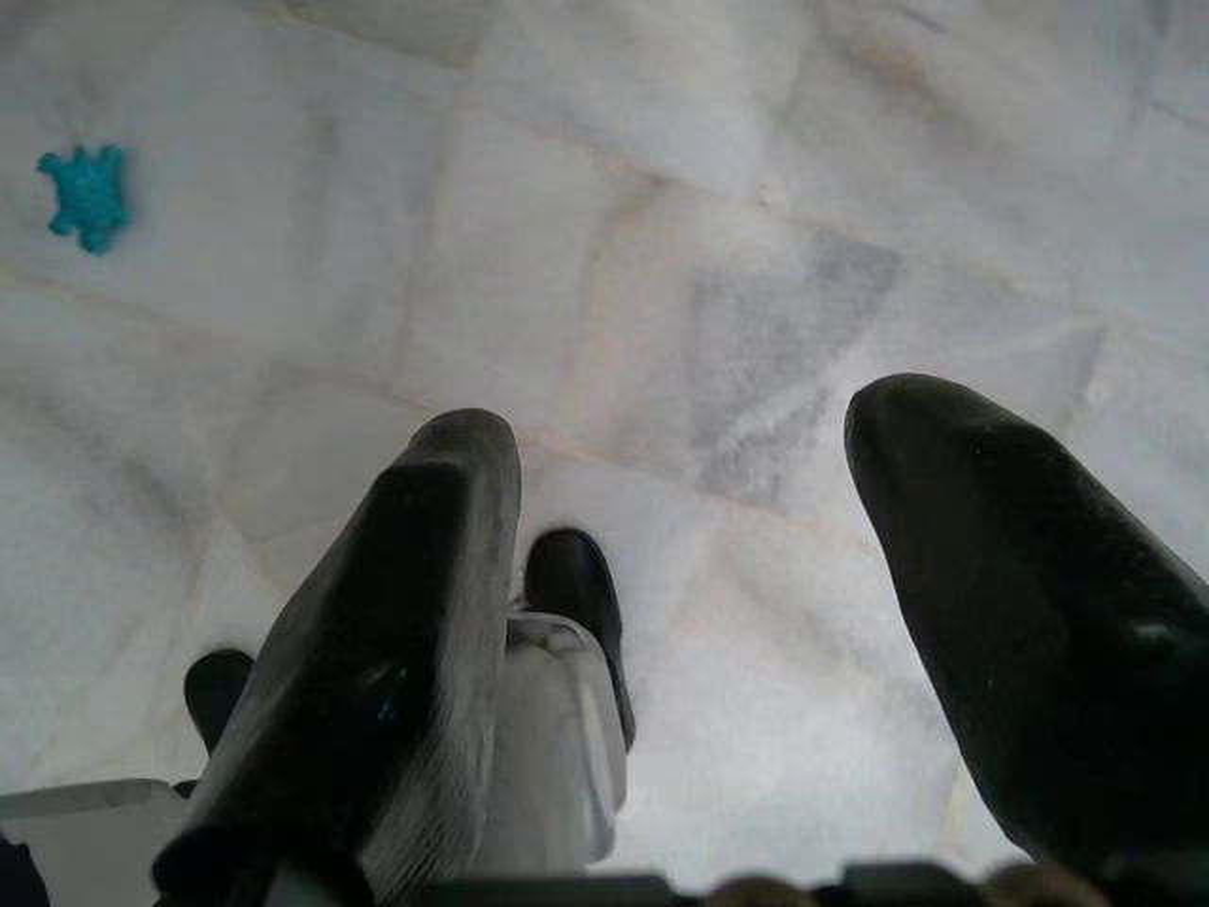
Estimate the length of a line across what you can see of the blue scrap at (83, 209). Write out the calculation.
True span ≈ 9.3 cm
Edges: (80, 146), (86, 249)
Span in the image = √((86 - 80)² + (249 - 146)²) = 103 px
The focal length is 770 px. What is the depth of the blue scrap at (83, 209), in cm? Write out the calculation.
Distance from the camera = focal length × true span / span in the image = 770 × 9.3 / 103 = 69.5 cm
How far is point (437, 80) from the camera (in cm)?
67.0
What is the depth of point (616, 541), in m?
0.649
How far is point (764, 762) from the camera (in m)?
0.638
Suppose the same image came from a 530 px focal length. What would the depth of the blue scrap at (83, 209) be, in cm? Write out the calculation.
Distance from the camera = focal length × true span / span in the image = 530 × 9.3 / 103 = 47.9 cm
